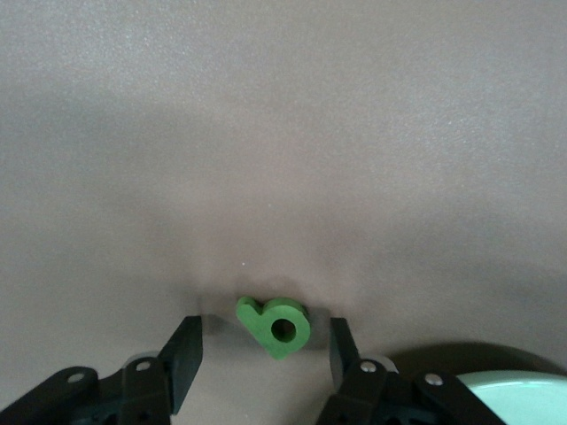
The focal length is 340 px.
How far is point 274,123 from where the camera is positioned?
139 millimetres

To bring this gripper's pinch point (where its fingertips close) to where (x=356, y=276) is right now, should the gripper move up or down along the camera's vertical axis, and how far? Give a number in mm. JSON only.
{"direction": "up", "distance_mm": 35}

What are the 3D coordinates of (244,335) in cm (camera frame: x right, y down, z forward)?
(-1.9, 5.5, 15.9)

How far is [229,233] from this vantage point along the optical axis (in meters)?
0.15

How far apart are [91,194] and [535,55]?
7.43 inches

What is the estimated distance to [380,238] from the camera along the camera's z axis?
0.15m

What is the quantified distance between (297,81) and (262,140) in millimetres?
27

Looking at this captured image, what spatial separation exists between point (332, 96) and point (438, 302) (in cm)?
10.3

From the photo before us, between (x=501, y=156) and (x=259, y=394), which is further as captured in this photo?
(x=259, y=394)

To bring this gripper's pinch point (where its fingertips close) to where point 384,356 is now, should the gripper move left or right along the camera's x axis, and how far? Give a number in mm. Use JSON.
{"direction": "right", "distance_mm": 57}

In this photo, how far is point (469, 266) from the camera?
153 millimetres

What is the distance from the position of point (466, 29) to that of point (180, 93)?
0.376 ft

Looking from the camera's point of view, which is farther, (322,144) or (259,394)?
(259,394)

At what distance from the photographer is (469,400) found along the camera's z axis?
0.10 metres

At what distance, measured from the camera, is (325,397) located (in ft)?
0.55

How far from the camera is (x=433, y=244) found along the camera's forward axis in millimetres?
150

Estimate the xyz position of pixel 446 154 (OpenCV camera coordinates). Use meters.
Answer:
(0.067, -0.026, 0.142)

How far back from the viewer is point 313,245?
150 millimetres

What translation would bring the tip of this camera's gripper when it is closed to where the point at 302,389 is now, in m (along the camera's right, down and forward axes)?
(0.018, 0.021, 0.001)

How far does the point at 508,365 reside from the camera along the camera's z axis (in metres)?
0.16

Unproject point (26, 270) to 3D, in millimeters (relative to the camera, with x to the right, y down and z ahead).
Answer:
(-115, 24, 151)

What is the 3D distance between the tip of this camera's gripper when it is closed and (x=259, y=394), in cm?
2.5

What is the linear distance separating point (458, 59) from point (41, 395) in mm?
182

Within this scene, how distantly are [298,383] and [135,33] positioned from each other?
168 mm

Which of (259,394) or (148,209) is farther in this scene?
(259,394)
